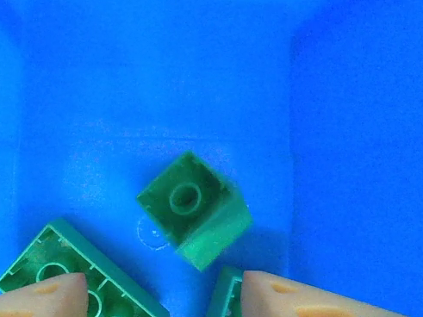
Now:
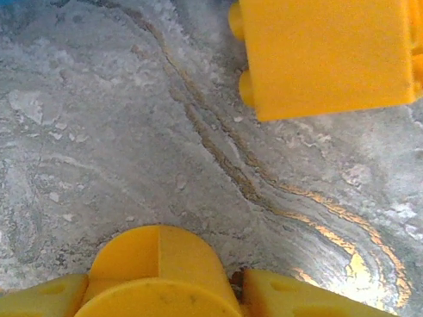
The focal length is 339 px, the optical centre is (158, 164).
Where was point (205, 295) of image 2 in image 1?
out of view
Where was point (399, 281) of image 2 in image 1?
out of view
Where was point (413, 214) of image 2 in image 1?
out of view
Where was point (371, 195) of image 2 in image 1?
out of view
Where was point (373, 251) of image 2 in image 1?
out of view
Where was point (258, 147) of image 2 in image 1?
out of view
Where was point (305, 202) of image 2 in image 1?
out of view
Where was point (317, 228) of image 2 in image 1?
out of view
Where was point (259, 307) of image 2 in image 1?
on the gripper
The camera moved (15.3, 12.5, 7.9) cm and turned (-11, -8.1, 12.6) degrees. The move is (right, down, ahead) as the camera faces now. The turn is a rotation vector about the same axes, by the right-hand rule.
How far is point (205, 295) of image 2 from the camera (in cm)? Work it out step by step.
Same point in image 1: out of view, so can't triangulate
Depth by eye ≈ 6.2 cm
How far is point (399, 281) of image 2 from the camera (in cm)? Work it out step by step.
Same point in image 1: out of view, so can't triangulate
Depth by eye ≈ 9.0 cm
